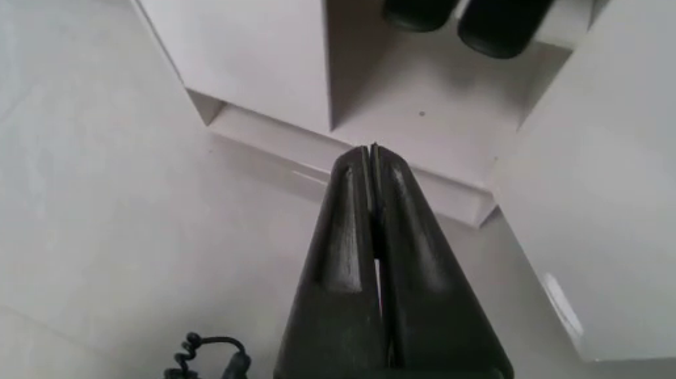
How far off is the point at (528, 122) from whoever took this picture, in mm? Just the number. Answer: 516
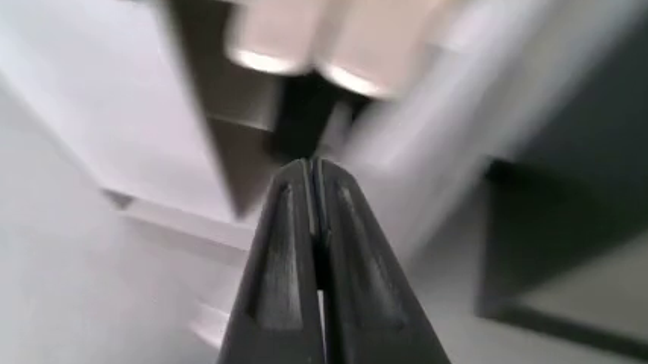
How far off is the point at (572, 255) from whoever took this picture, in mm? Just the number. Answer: 649
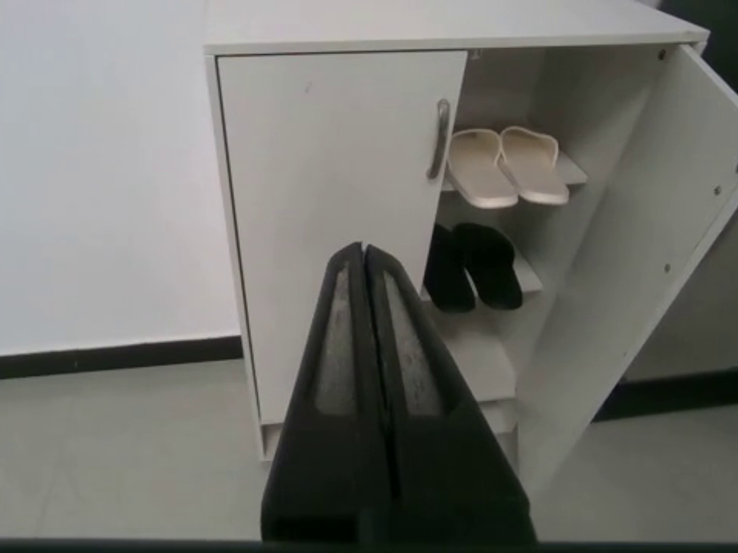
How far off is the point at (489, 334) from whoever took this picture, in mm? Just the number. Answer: 1185
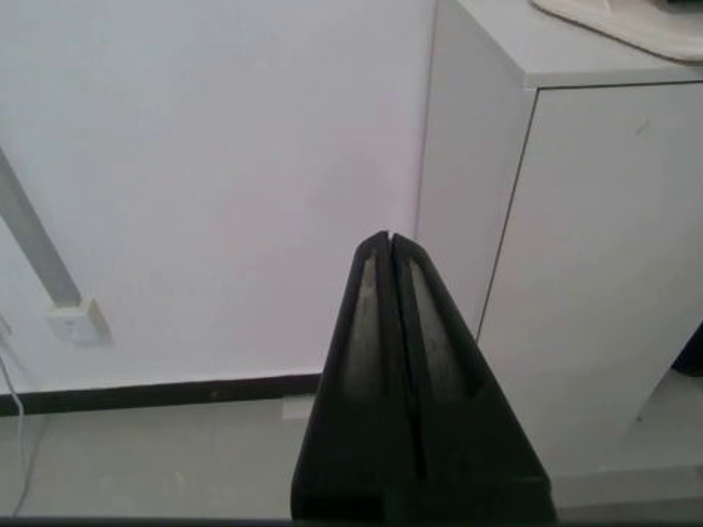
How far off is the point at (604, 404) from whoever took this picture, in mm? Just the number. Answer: 676
